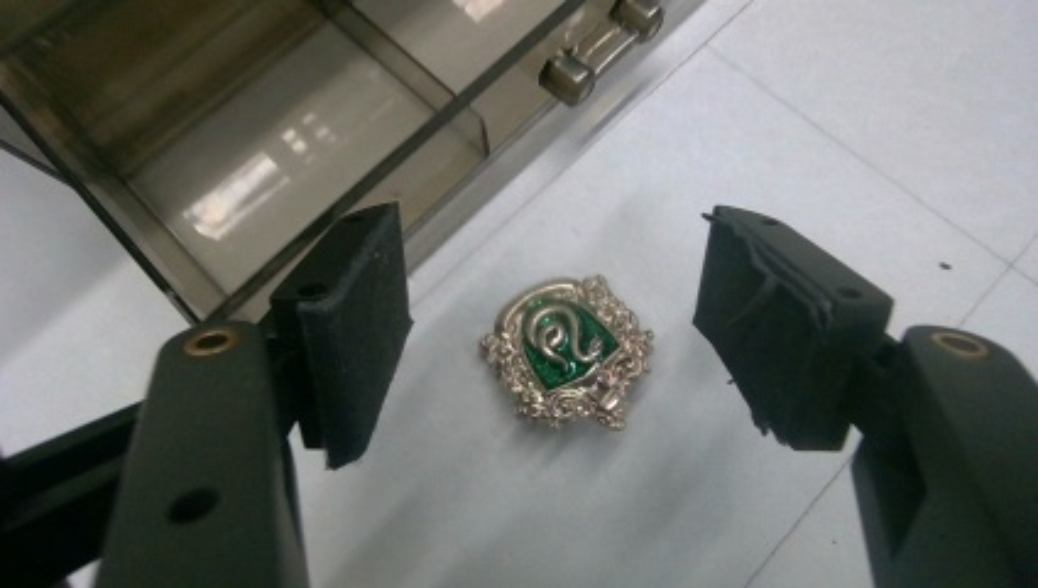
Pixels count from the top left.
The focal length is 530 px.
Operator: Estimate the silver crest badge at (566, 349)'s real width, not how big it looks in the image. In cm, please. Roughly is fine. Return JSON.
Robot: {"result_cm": 4}
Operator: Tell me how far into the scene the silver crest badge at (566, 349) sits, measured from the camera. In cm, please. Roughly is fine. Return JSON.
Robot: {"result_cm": 12}
